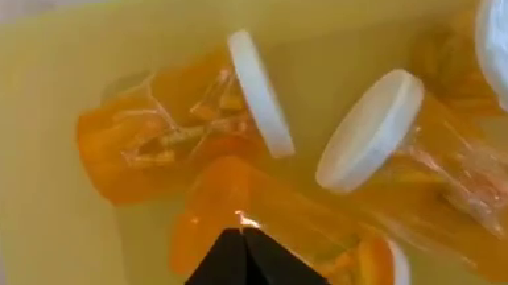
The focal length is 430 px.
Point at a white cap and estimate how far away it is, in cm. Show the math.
Location: (368, 136)
Edges: (328, 189), (414, 77)
Span in pixels = sqrt((414 - 328)^2 + (189 - 77)^2) = 141 px
True span ≈ 4.1 cm
Depth = focal length * true span / span in pixels = 430 * 4.1 / 141 = 12.5 cm
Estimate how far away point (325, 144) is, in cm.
16.4
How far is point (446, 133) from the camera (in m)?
0.138
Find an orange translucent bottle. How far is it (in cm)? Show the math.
Location: (198, 115)
Edges: (85, 166), (271, 90)
Span in pixels = sqrt((271 - 85)^2 + (166 - 90)^2) = 201 px
True span ≈ 7.1 cm
Depth = focal length * true span / span in pixels = 430 * 7.1 / 201 = 15.2 cm
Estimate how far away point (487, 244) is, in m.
0.145
